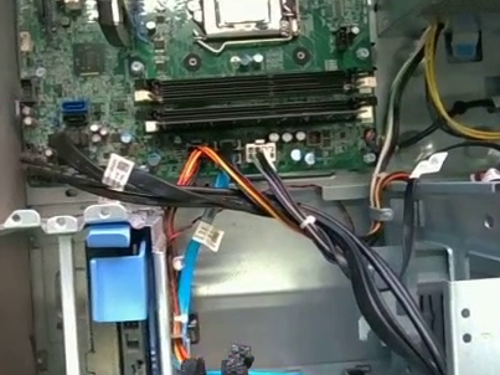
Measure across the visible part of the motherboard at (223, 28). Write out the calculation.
True span ≈ 24.4 cm
Opposite edges: (18, 32), (369, 26)
Apparent span = √((369 - 18)² + (32 - 26)²) = 351 px
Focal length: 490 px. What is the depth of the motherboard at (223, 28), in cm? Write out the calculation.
Distance from the camera = focal length × true span / apparent span = 490 × 24.4 / 351 = 34.1 cm
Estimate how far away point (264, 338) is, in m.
0.356
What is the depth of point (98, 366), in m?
0.204
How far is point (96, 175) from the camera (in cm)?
27.6
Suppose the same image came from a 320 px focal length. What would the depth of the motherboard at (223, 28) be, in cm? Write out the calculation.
Distance from the camera = focal length × true span / apparent span = 320 × 24.4 / 351 = 22.2 cm
